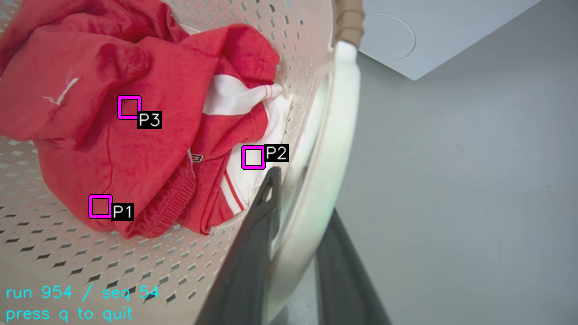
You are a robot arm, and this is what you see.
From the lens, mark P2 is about 22.7 cm away.
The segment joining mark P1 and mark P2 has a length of 13.2 cm.
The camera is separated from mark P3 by 18.5 cm.
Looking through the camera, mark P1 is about 17.4 cm away.
